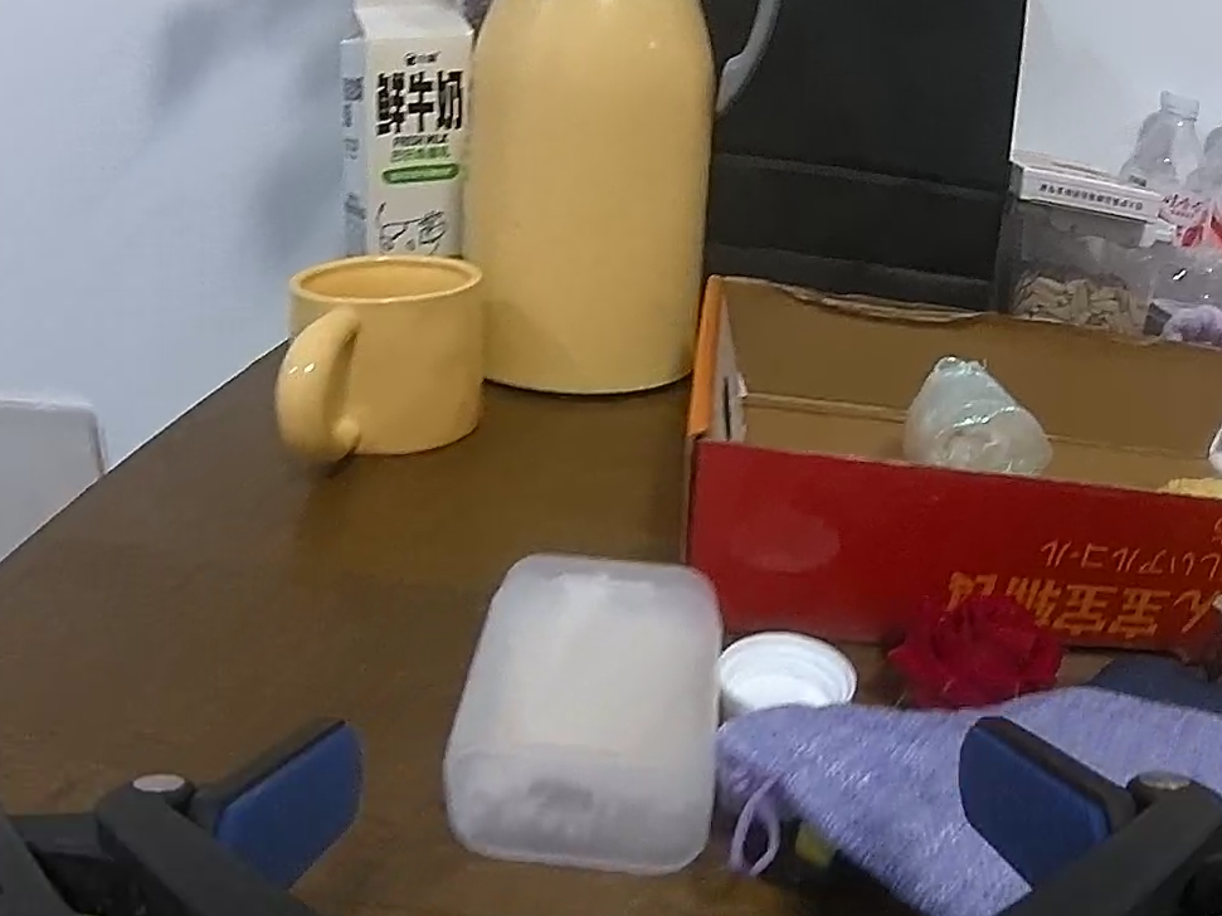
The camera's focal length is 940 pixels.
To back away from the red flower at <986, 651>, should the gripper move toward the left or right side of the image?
left
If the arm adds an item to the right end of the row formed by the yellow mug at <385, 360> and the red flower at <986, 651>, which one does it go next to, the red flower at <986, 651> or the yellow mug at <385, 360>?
the red flower
